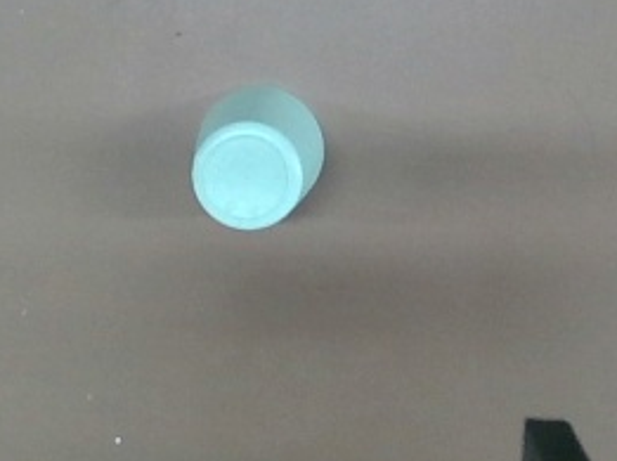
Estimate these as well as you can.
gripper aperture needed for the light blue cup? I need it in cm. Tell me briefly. Around 6.1 cm across.
